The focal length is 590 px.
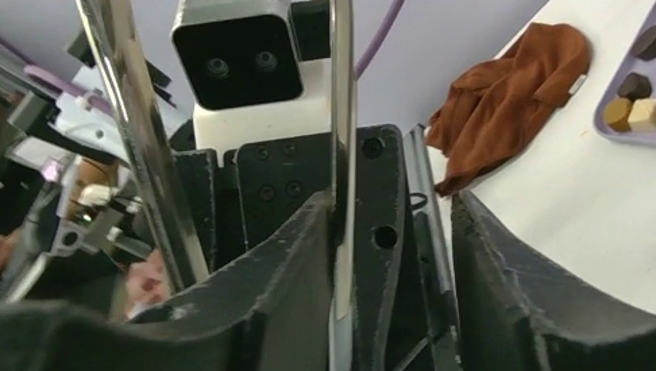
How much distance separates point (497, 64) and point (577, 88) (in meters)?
0.128

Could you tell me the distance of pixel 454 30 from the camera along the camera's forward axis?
2.711ft

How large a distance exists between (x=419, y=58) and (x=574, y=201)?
40.5 centimetres

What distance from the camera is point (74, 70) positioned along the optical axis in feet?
2.933

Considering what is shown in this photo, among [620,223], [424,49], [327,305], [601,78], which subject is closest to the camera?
[327,305]

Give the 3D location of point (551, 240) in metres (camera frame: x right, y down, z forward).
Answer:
(0.205, 0.051, 0.518)

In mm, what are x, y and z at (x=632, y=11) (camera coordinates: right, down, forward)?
(328, -187, 580)

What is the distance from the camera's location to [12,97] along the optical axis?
2.815ft

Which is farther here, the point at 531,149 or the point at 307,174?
the point at 531,149

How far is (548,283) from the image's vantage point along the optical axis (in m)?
0.083

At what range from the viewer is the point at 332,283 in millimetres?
136

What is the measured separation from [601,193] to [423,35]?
0.422 m

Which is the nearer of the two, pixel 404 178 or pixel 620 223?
pixel 404 178

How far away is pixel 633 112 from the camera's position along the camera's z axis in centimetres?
48.0

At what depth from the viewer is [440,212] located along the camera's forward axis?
0.713 m

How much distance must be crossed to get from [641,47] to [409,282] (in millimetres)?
442

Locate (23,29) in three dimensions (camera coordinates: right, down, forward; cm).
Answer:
(-42.4, -22.2, 85.8)

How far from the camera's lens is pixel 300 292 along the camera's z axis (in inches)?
3.83

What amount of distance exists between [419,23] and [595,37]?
27.6 centimetres

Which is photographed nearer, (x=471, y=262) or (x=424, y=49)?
(x=471, y=262)

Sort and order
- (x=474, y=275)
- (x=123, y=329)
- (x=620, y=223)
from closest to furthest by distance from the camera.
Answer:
(x=123, y=329) < (x=474, y=275) < (x=620, y=223)

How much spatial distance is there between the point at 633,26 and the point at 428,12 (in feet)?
1.025

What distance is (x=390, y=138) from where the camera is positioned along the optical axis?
0.199 meters
